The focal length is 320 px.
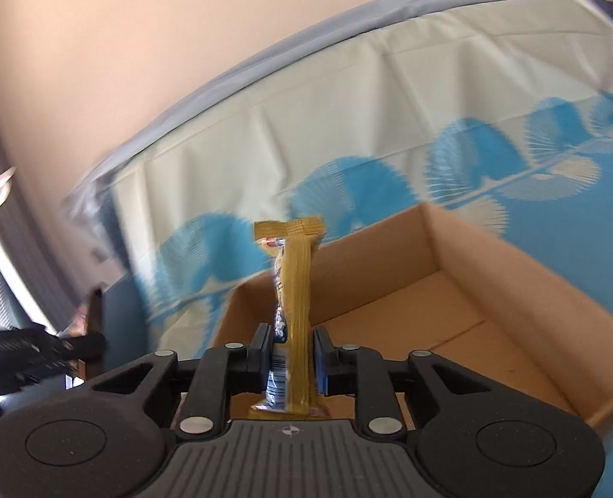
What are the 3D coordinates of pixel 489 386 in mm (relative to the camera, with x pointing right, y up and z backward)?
(47, -34, -66)

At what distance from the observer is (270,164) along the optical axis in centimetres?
62.2

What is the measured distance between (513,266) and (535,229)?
0.303 metres

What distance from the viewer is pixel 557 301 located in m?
0.158

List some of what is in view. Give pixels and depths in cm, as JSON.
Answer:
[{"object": "yellow snack packet", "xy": [295, 270], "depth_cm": 13.3}]

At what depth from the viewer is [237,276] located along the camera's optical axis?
605 millimetres

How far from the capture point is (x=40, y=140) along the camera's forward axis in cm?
78.0

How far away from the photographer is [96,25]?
0.665m

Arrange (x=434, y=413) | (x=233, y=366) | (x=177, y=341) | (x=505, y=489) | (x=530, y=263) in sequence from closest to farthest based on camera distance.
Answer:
(x=505, y=489)
(x=434, y=413)
(x=233, y=366)
(x=530, y=263)
(x=177, y=341)

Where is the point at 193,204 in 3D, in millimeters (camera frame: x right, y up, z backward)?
(-236, 94, -639)

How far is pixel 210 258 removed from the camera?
609mm

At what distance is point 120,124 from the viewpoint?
2.576 feet

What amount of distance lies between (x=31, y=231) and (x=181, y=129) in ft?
2.405

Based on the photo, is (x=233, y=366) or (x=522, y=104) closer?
(x=233, y=366)

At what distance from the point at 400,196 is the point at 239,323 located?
394 mm

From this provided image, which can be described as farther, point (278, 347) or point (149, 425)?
point (278, 347)

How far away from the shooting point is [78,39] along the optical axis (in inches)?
26.52

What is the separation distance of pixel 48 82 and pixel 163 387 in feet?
4.013
